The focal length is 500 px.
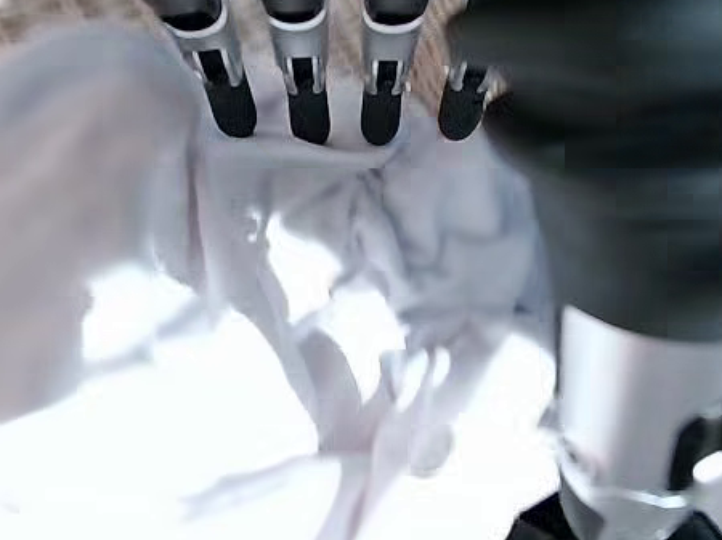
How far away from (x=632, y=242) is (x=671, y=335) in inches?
0.58

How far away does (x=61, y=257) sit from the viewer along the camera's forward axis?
0.394 ft

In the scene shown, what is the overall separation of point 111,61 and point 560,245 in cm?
12.6

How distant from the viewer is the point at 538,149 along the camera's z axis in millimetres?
63

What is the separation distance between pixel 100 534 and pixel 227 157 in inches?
4.18

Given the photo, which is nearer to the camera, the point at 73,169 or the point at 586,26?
the point at 586,26

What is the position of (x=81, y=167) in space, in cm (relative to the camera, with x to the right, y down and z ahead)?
(-7.3, -2.7, 12.6)

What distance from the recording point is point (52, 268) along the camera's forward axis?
11.9 cm

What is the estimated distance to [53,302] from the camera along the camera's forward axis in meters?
0.118

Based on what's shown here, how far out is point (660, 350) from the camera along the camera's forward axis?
0.070 metres

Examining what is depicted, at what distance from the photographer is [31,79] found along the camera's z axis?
12.4 centimetres

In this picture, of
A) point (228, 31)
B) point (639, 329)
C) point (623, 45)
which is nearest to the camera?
point (623, 45)

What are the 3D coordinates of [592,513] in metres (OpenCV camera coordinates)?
(0.042, 0.044, 0.095)

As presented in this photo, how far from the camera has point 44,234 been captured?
120mm

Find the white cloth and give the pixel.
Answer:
(198, 391)

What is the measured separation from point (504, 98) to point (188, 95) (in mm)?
106

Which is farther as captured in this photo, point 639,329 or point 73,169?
point 73,169

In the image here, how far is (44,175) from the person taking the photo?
0.400 feet
